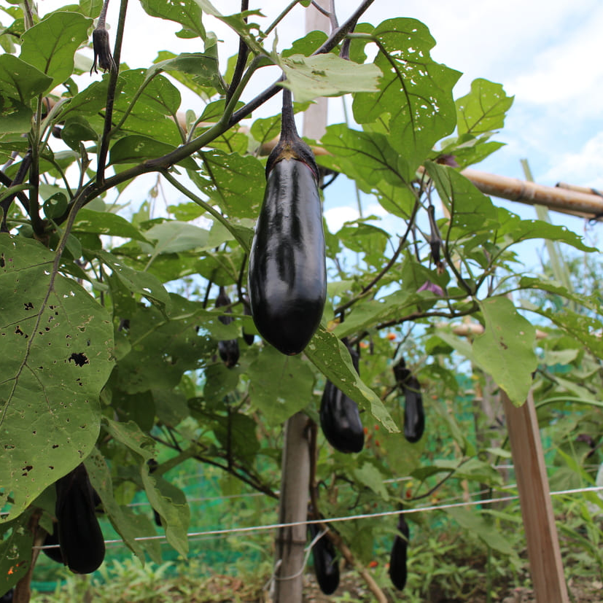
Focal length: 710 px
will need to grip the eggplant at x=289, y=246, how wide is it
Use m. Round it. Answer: ~0.05 m.
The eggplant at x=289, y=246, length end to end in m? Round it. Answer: ~0.18 m.
